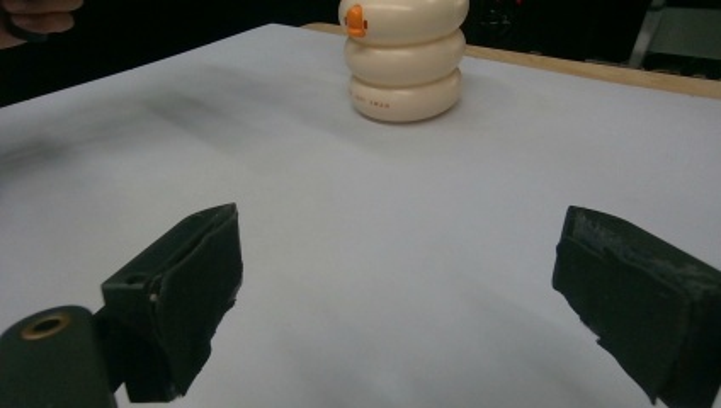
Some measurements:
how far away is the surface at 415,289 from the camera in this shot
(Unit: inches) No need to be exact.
7 inches.

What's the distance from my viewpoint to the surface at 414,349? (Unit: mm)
161 millimeters.

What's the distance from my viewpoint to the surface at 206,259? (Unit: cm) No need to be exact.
7 centimeters.

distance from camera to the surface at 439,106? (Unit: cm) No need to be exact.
31 centimeters.

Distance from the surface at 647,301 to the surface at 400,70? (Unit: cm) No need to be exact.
25 centimeters.

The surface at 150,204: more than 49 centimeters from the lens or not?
No.

